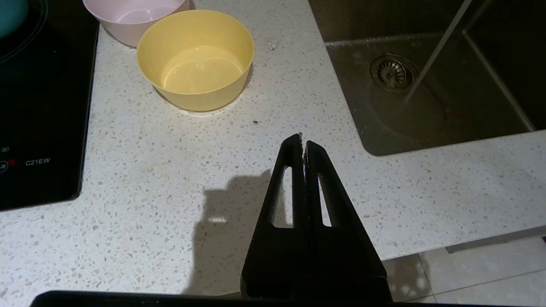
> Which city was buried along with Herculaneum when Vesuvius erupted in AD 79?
Pompeii was buried in that eruption.
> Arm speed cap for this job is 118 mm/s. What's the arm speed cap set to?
The arm speed cap is 118 mm/s.
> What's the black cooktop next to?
It's on the left, next to the two bowls on the counter.
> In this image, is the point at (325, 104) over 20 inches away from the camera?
No
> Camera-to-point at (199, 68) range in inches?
13.2 inches
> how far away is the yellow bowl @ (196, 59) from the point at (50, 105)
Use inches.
6.5 inches
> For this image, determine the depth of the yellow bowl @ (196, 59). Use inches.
13.3 inches
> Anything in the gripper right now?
No, nothing
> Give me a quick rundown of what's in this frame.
A black gripper points down over a speckled white kitchen counter, with a yellow bowl, a pale pinkish bowl, part of a black cooktop and a sink in view.
